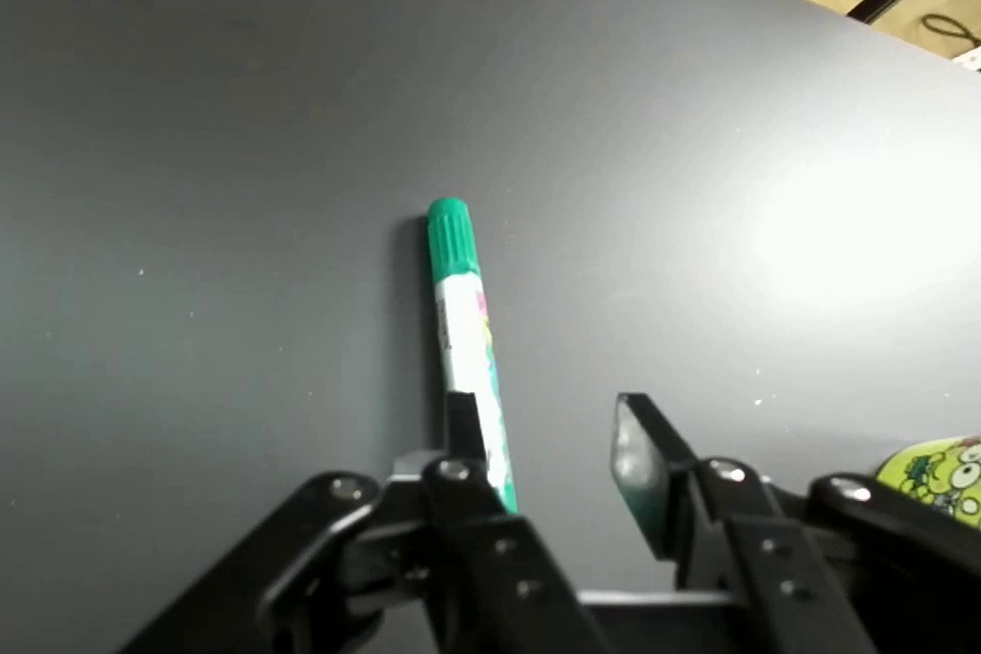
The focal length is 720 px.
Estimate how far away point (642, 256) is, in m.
0.294
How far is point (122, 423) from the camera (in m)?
0.228
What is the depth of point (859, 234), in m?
0.328
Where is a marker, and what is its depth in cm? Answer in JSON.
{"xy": [469, 364], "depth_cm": 23.2}
